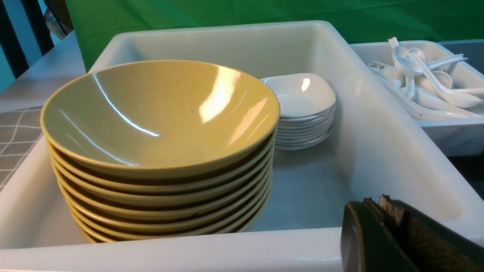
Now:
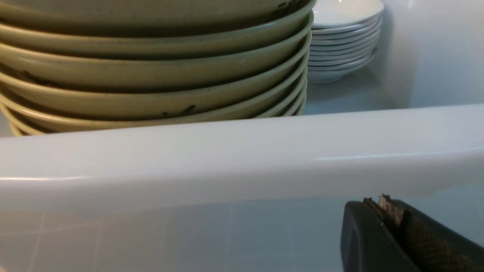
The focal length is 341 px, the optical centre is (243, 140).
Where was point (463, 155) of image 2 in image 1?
[337, 262]
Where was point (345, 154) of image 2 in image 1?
[279, 260]
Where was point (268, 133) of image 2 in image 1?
[240, 245]
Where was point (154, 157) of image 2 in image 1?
[180, 261]
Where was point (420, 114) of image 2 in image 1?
[321, 234]
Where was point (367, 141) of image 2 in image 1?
[291, 251]
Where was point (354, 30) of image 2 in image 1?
[312, 119]
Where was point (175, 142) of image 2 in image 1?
[191, 251]
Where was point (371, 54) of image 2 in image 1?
[327, 132]
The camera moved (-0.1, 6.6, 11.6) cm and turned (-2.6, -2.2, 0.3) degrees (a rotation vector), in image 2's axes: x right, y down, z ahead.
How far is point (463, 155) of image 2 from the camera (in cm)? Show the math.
Same point in image 1: (337, 262)
Lens distortion: small
Without the rotation = (337, 262) rotated by (2.6, 2.2, -0.3) degrees = (350, 246)
Shift in x = 350 - 463 = -113 px
Pixels from centre = 350 - 243 = 107 px
Depth = (focal length * move right - pixels from centre * move ahead) / shift = (341 * (-0.1) - 107 * 11.6) / (-113) = (-34.1 - 1241.2) / (-113) = -1275.3 / (-113) = 11.3 cm
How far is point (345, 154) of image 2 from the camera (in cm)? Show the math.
Same point in image 1: (279, 260)
Lens distortion: small
Without the rotation = (279, 260) rotated by (2.6, 2.2, -0.3) degrees = (292, 243)
Shift in y = 243 - 154 = 89 px
Pixels from centre = 243 - 140 = 103 px
Depth = (focal length * move down - pixels from centre * move ahead) / shift = (341 * 6.6 - 103 * 11.6) / 89 = (2250.6 - 1194.8) / 89 = 1055.8 / 89 = 11.9 cm
